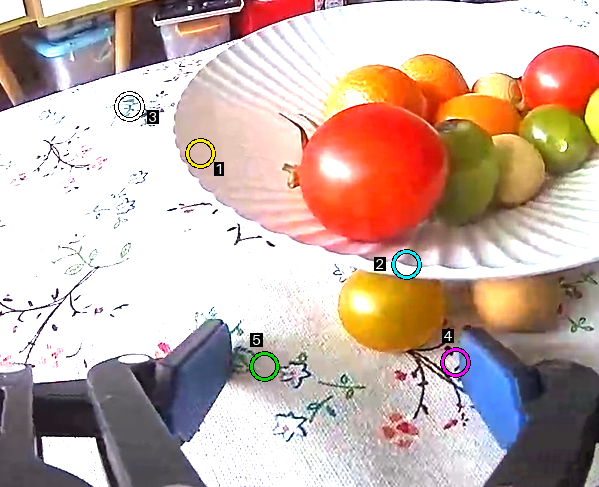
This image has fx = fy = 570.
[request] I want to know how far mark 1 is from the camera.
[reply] 19.7cm
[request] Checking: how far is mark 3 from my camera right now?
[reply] 29.1cm
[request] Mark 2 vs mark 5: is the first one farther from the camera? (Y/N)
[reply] N
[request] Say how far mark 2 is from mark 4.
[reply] 4.3cm
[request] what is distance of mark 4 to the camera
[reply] 16.3cm
